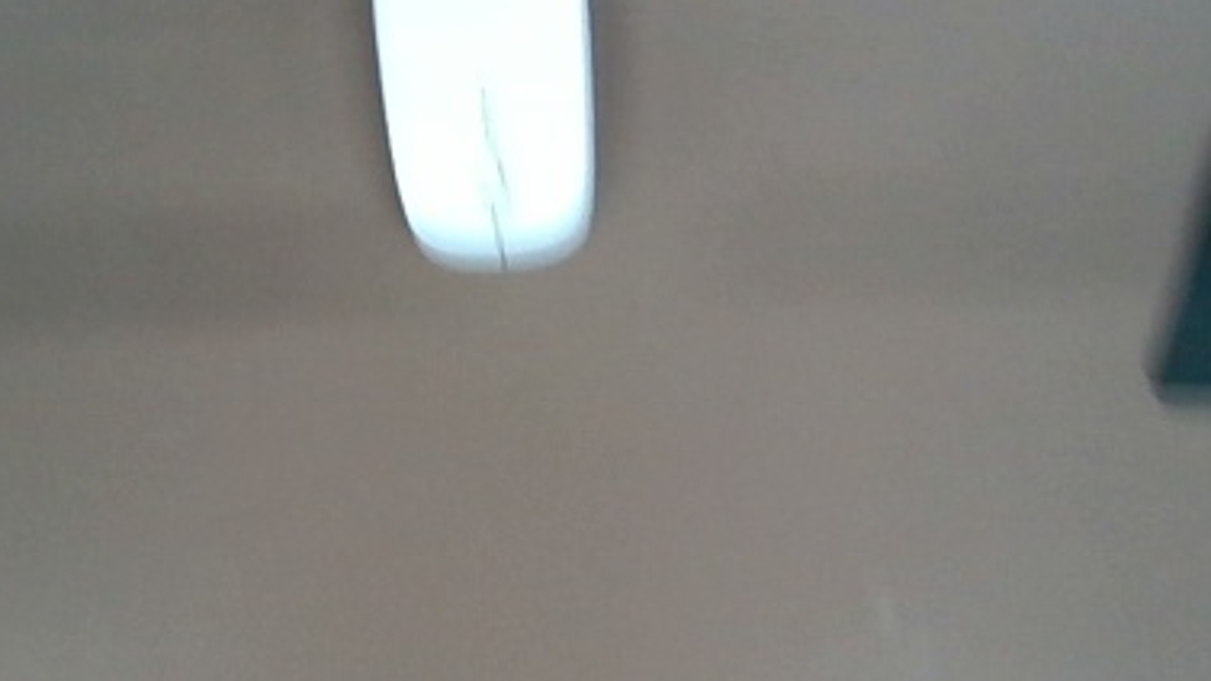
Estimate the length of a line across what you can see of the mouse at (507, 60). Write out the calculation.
Physical size ~ 6.2 cm
Opposite edges: (377, 67), (592, 56)
Size in pixels = sqrt((592 - 377)**2 + (67 - 56)**2) = 215 px
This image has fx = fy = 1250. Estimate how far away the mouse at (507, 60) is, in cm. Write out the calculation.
Depth = focal length * physical size / size in pixels = 1250 * 6.2 / 215 = 36.0 cm
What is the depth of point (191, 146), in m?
0.377
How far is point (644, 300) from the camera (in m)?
0.402
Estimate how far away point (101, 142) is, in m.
0.376
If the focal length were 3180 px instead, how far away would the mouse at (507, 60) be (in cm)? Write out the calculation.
Depth = focal length * physical size / size in pixels = 3180 * 6.2 / 215 = 91.7 cm
